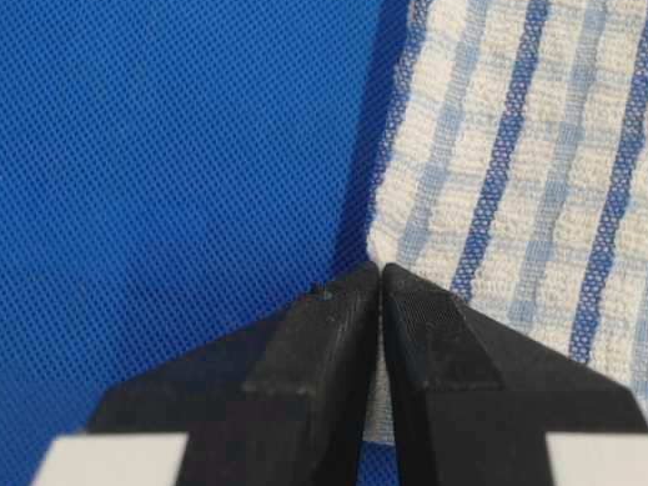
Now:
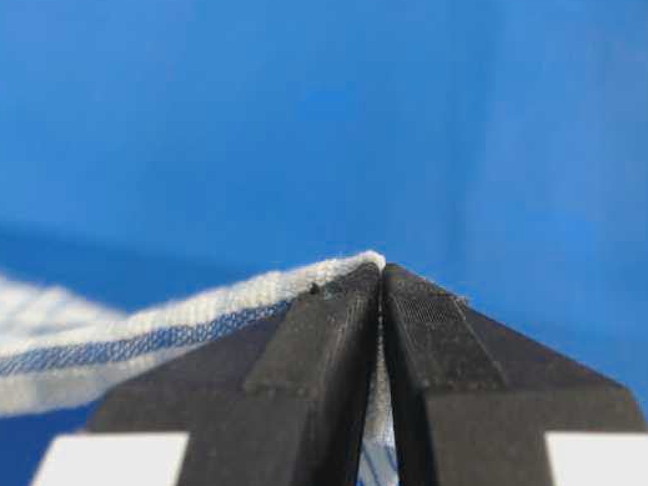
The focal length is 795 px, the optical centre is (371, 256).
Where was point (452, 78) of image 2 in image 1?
out of view
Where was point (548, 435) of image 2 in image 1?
on the gripper
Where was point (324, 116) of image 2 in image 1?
out of view
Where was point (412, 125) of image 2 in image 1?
out of view
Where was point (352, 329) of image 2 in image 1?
on the gripper
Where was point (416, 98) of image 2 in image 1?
out of view
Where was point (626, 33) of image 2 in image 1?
out of view
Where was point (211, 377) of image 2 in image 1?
on the gripper
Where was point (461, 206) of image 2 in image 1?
out of view
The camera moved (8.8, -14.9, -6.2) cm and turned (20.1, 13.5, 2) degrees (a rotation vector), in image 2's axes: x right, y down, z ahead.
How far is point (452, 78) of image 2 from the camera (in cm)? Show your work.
Same point in image 1: out of view, so can't triangulate
Depth ~ 42.1 cm
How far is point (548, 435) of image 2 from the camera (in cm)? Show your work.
Same point in image 1: it moves with the camera, so can't triangulate
Depth ~ 8.3 cm
